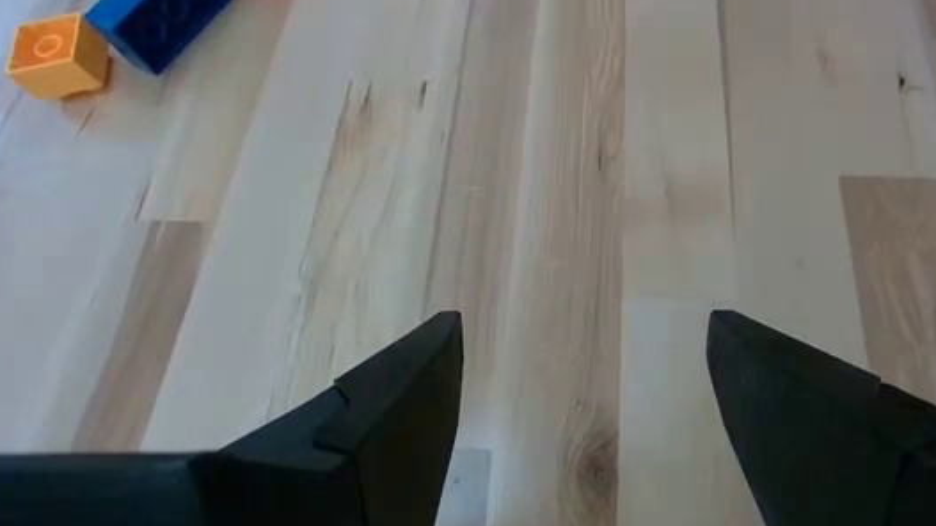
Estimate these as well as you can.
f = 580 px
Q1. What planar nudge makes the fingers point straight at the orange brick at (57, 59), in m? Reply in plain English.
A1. Translate 0.24 metres to the left and 0.04 metres up.

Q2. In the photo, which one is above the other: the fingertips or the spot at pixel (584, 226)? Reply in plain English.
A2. The spot at pixel (584, 226) appears above the fingertips in the photo.

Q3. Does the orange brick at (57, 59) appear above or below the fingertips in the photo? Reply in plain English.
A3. In the photo, the orange brick at (57, 59) is above the fingertips.

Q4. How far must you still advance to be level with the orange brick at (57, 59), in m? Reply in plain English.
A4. Roughly 0.19 metres ahead of the tips.

